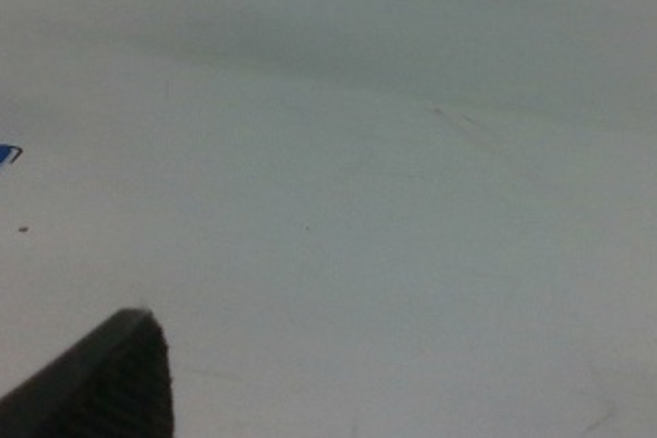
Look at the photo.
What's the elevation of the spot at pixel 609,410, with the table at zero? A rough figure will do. ~0 inches
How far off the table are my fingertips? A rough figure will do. ~6 inches
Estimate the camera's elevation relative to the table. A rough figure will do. ~9 inches
